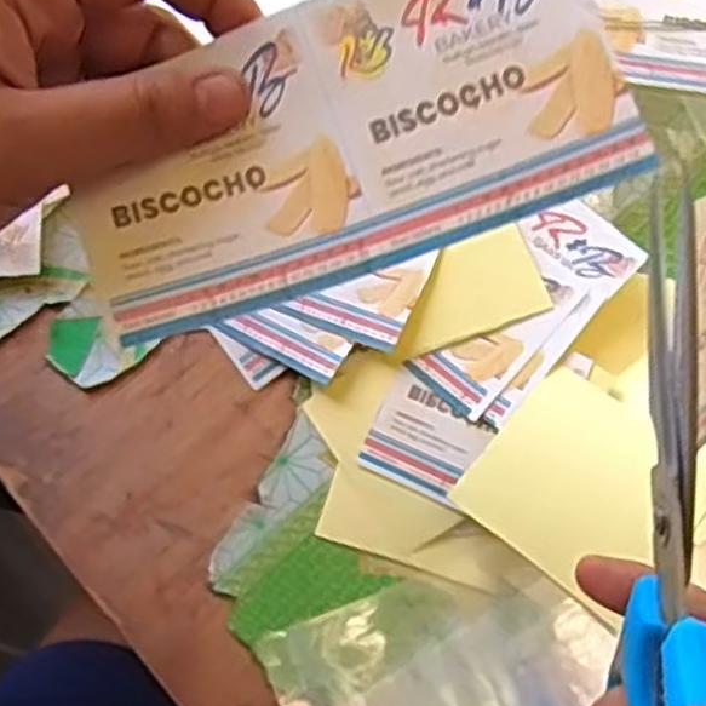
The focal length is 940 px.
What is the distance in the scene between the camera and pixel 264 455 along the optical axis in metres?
0.364

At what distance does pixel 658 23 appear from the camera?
1.317 feet

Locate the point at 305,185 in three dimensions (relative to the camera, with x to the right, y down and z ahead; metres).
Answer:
(-0.012, -0.042, 0.235)

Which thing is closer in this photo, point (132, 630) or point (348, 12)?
point (348, 12)

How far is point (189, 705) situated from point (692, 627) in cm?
18.8

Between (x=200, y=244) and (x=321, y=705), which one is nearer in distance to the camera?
(x=200, y=244)

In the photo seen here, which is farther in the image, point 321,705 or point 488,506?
point 488,506

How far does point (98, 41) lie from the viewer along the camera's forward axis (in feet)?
0.789

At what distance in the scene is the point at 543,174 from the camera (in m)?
0.227

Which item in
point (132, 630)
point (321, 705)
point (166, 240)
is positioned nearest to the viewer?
point (166, 240)

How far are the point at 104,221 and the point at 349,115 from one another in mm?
67

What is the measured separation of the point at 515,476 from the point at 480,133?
0.509 feet

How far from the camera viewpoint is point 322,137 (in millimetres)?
236

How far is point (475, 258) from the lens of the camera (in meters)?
0.380

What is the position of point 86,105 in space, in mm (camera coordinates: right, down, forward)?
(-62, -57, 213)

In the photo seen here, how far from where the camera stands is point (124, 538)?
351mm

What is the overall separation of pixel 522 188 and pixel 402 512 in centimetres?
16.3

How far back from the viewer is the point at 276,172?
0.237 meters

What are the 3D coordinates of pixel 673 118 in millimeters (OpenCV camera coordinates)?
(147, -108, 427)

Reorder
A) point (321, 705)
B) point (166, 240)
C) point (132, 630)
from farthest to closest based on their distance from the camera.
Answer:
point (132, 630), point (321, 705), point (166, 240)

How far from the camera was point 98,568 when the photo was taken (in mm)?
346

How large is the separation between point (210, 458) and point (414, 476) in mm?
78
